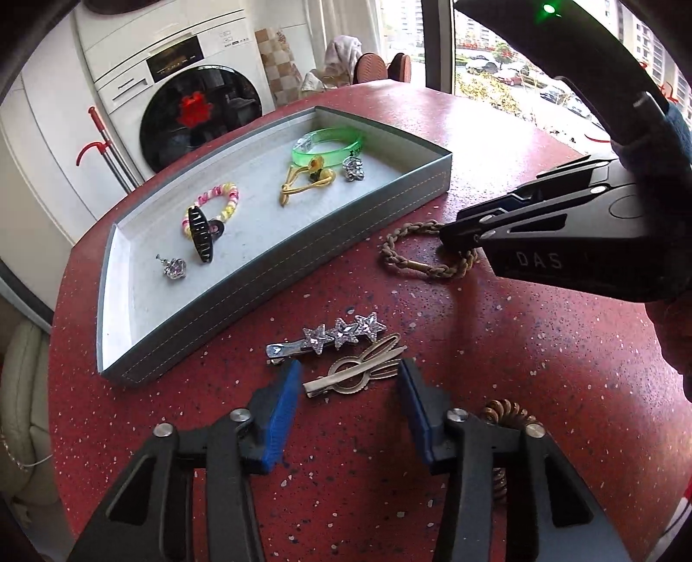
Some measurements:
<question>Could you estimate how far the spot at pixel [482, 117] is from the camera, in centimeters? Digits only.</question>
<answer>29</answer>
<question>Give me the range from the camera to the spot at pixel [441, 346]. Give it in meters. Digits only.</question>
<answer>0.13</answer>
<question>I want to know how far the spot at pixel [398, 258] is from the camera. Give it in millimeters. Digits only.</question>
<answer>162</answer>
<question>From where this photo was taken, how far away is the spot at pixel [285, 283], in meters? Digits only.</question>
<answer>0.16</answer>
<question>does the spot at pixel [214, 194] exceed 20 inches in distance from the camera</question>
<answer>no</answer>
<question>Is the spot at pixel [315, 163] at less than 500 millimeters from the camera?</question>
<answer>yes</answer>
